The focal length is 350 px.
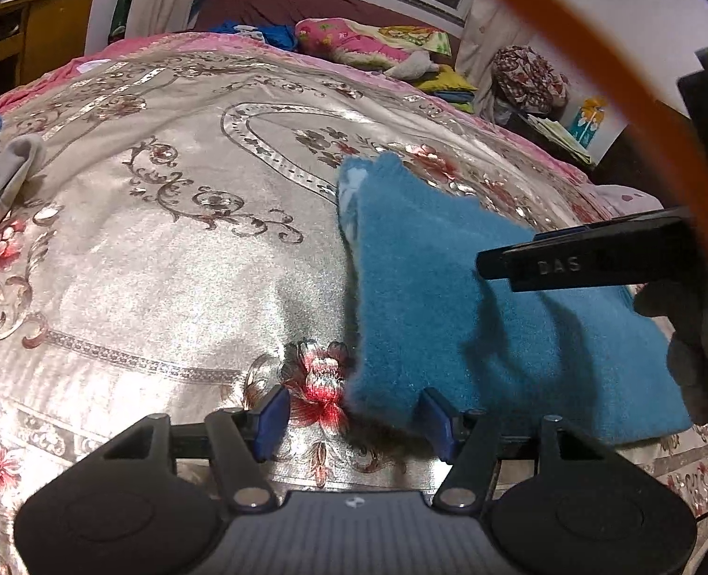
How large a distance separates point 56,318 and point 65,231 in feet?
0.238

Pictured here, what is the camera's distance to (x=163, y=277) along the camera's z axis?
18.4 cm

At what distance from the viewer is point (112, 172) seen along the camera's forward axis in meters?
0.230

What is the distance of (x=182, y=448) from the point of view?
84 millimetres

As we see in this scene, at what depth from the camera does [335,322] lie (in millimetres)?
207

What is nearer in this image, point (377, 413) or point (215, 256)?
point (377, 413)

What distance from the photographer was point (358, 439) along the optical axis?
6.56 inches

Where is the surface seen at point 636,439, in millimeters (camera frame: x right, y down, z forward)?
(261, 133, 220)

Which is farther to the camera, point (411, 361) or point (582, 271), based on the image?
point (411, 361)

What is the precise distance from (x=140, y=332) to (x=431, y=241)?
0.606ft

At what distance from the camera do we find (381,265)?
19.1 cm

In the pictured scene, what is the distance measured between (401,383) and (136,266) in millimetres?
165

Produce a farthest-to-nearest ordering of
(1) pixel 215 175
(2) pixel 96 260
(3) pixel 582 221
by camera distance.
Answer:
(3) pixel 582 221, (1) pixel 215 175, (2) pixel 96 260

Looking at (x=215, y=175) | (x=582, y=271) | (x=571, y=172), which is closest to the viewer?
(x=582, y=271)

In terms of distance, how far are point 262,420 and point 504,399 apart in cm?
12.4

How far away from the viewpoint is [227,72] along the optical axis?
0.569 m

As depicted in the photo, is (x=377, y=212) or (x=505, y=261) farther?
(x=377, y=212)

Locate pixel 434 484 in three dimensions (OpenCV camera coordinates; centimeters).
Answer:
(4.3, 10.5, 16.3)

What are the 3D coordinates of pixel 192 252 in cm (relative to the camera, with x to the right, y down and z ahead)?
(-10.0, -2.3, 20.1)

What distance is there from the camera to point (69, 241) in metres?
0.174

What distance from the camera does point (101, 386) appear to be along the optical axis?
0.134 meters

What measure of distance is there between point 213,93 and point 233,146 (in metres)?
0.221

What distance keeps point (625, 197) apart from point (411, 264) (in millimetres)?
1067
